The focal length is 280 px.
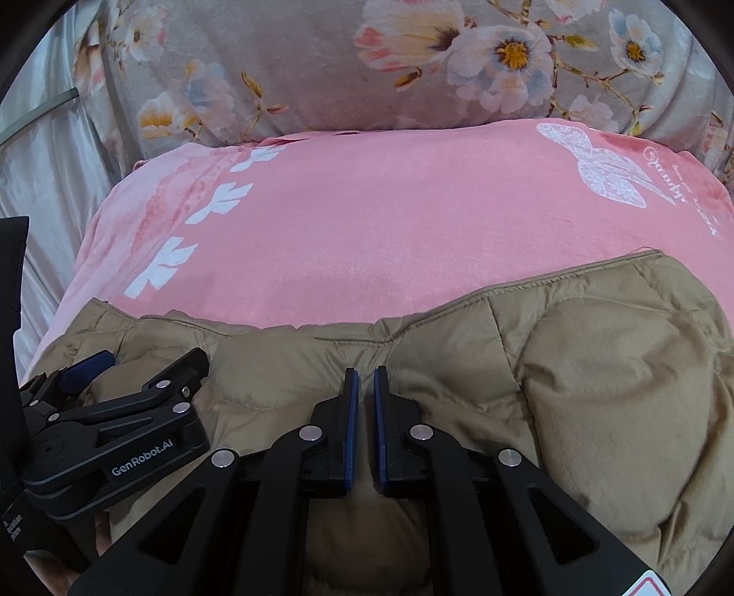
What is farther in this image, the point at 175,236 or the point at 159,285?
the point at 175,236

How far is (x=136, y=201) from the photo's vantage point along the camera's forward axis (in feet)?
1.228

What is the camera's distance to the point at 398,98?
399mm

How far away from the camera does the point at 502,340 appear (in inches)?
4.91

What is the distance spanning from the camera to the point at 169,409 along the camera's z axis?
78mm

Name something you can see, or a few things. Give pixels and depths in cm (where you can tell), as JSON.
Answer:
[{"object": "grey floral cushion", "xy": [298, 60]}, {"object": "tan quilted jacket", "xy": [597, 390], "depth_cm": 9.0}, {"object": "pink blanket", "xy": [390, 229], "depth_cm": 24.8}]

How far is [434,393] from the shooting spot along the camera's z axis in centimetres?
11.8

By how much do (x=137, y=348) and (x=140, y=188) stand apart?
468 mm

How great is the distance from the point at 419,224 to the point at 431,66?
1.086 feet

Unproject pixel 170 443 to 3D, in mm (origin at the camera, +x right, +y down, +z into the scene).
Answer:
(-70, 49, 73)

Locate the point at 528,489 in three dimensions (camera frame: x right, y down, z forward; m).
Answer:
(0.040, 0.046, 0.051)

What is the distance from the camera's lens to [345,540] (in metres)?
0.066

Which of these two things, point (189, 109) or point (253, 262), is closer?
point (253, 262)

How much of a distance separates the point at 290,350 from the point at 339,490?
86 millimetres

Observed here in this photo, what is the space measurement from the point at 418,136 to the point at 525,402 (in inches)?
16.52

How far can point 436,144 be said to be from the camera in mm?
350

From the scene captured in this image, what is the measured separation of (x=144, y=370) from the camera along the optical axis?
12.2cm

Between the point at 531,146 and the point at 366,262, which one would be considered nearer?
the point at 366,262
